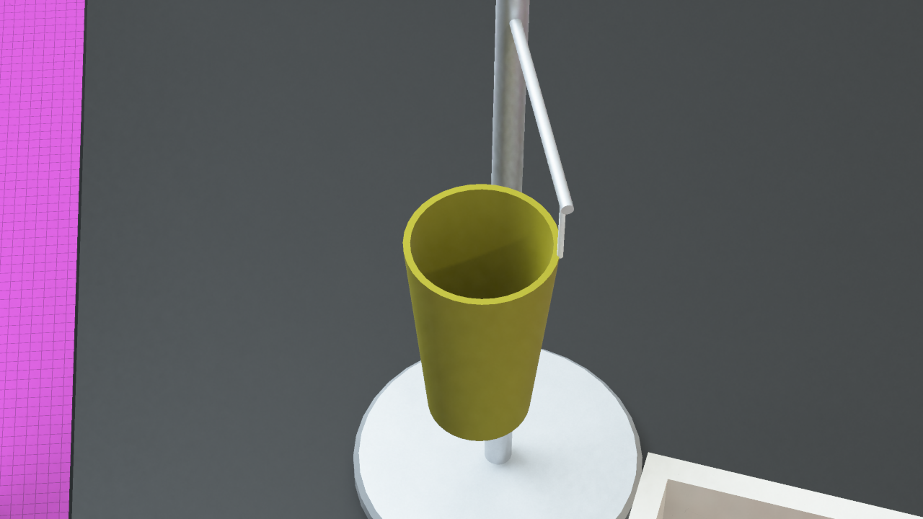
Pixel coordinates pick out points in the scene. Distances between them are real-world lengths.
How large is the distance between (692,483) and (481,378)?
0.101 meters

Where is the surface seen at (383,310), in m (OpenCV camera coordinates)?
(-0.043, 0.028, 1.415)

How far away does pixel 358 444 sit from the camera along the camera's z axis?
1.340m

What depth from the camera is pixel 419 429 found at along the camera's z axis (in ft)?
4.414

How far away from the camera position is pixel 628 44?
1.551m

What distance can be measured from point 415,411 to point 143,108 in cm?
28.8

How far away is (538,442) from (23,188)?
1458 millimetres

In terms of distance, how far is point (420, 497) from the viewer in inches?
51.86

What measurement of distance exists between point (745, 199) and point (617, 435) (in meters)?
0.198

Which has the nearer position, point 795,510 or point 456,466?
point 795,510

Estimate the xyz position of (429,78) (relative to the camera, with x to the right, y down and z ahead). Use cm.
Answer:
(-1.9, -11.0, 153.1)

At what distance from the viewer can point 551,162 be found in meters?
1.023

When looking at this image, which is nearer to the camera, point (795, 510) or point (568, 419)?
point (795, 510)

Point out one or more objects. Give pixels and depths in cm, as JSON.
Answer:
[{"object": "cup", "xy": [476, 334], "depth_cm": 104.3}]

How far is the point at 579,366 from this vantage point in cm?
137.3

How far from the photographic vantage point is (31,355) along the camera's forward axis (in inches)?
100.46

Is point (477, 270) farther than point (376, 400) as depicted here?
No

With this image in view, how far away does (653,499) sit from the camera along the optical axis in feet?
3.506
